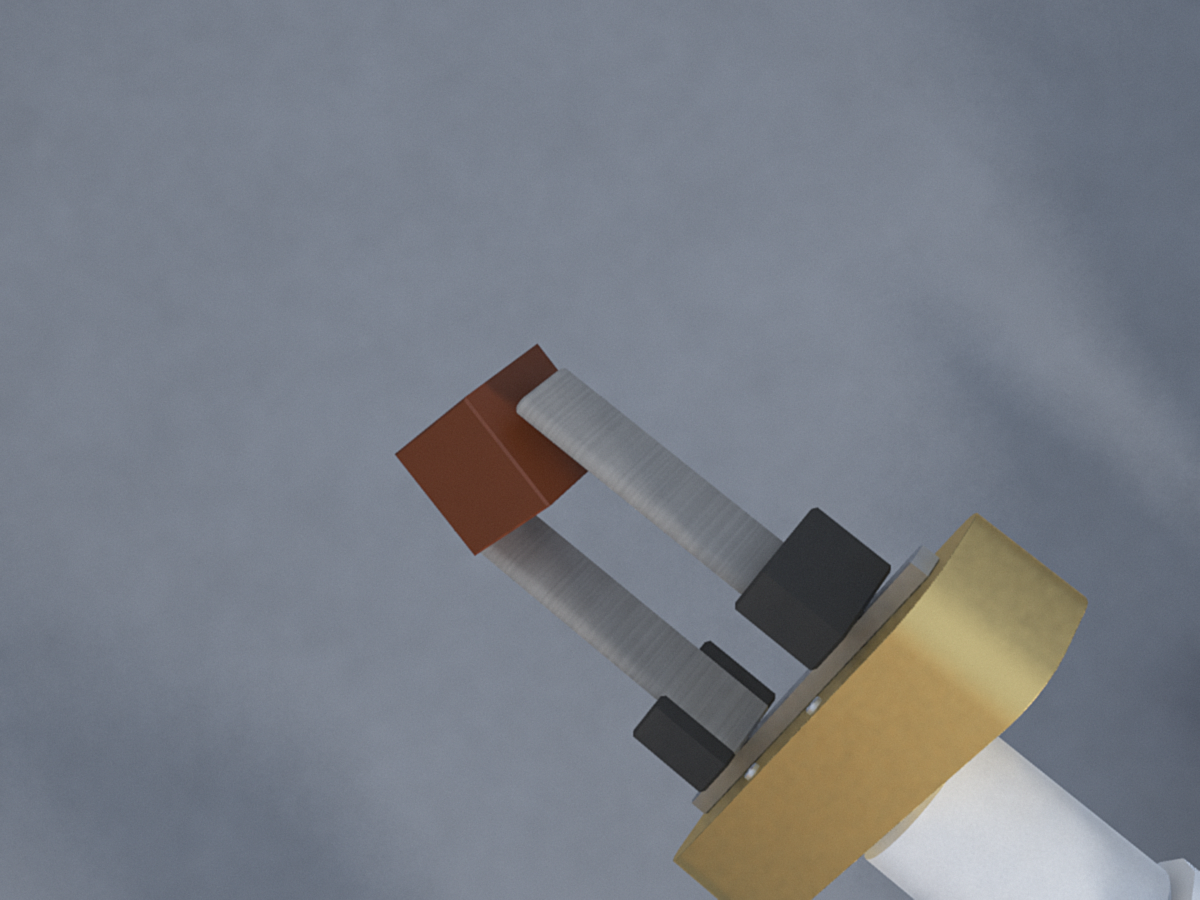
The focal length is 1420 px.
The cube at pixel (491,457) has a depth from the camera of 377 mm.
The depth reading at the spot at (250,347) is 786 mm.
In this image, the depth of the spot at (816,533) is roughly 366 mm.
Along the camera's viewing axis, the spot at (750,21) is 824 mm out.
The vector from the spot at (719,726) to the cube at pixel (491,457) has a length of 99 mm.
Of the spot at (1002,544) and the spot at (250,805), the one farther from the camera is the spot at (250,805).
